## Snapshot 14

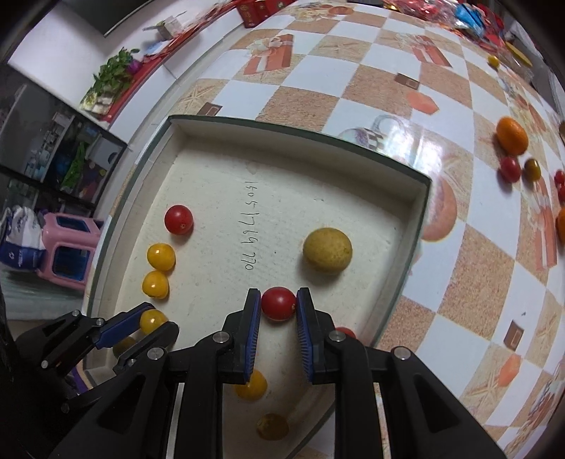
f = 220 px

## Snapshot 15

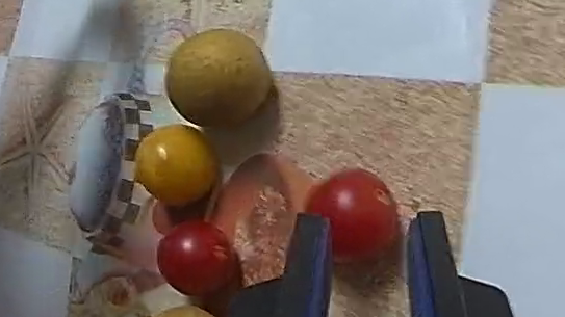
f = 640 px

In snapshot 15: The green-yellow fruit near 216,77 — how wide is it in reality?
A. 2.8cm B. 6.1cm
A
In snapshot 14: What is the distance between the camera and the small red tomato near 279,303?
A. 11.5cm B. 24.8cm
A
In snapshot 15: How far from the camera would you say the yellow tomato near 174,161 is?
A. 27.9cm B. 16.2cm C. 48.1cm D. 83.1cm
B
